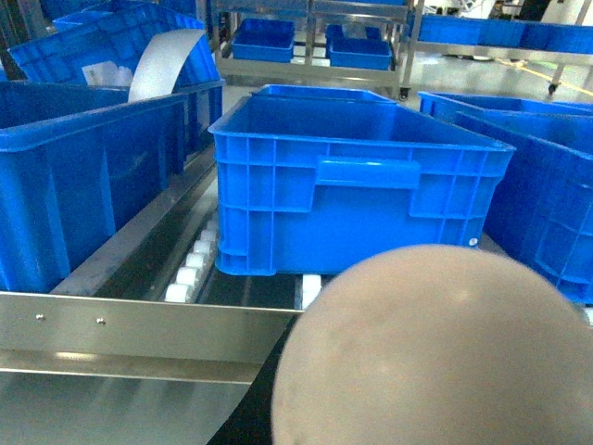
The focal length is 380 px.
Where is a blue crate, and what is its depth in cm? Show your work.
Position in the image: (330, 184)
Edges: (219, 184), (496, 184)
Size in pixels = 496 - 219 = 277 px
Physical size ≈ 29.8 cm
Distance from the camera = focal length * physical size / size in pixels = 380 * 29.8 / 277 = 40.9 cm
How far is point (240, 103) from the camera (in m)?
0.652
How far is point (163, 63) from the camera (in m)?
0.702
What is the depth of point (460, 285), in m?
0.079
